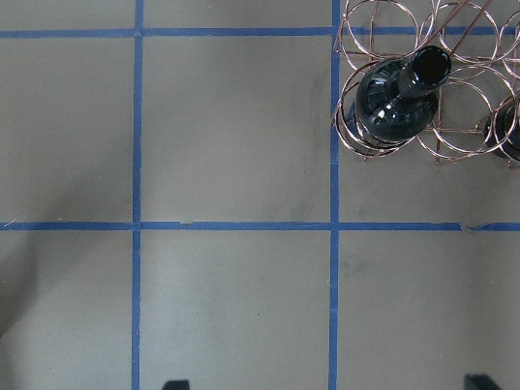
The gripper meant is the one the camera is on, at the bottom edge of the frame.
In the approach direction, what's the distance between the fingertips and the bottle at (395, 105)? Depth-wise, along the approach, the bottle at (395, 105) lies in front of the fingers by 0.214 m.
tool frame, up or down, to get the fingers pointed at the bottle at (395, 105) In the gripper frame, the vertical direction toward the bottle at (395, 105) is up.
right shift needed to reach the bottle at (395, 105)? yes
